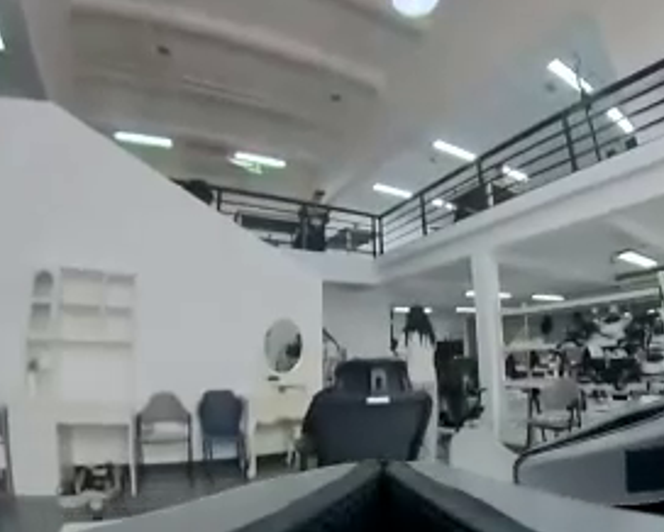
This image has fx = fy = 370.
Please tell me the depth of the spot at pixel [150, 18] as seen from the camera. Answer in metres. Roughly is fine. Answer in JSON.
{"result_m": 3.9}
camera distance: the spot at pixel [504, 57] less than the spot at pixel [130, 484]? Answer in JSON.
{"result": false}
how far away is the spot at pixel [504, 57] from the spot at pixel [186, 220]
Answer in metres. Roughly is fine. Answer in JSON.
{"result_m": 4.2}
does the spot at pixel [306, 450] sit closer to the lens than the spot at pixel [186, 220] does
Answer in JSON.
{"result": true}
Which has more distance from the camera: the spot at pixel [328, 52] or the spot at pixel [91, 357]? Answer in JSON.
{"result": "spot at pixel [328, 52]"}
